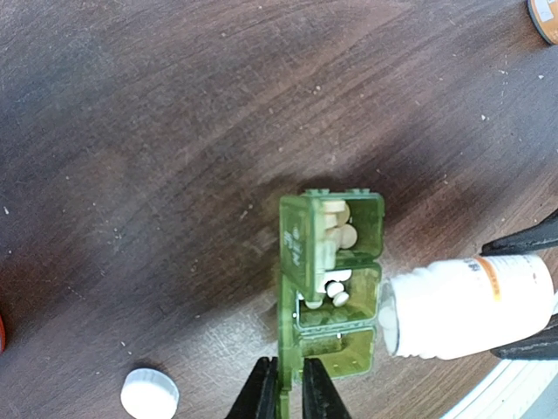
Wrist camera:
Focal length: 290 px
Taking error as where the robot ended minus where it should be, in image x increasing rightward: if it should be at the white bottle @ (450, 309) but ended at the white cap @ (150, 393), is the error positive or negative?
negative

Which way should a virtual pan shift the view, right or left, so that the white bottle @ (450, 309) drifts toward the edge?
left

If the photo is rotated 90 degrees clockwise, which ends up farther right: the white bottle @ (450, 309) or the white cap @ (150, 393)?
the white bottle

Which statement about distance from the camera is true: the white cap @ (150, 393) is nearer or the white bottle @ (450, 309) is nearer?
the white bottle is nearer

When laying out callouts, which side of the white cap @ (150, 393), left or right, is nearer the gripper?
right

If the white bottle @ (450, 309) were perfectly sharp in this shot, would any blur on the white cap @ (150, 393) come from it being behind the focus or in front of the focus?
behind the focus

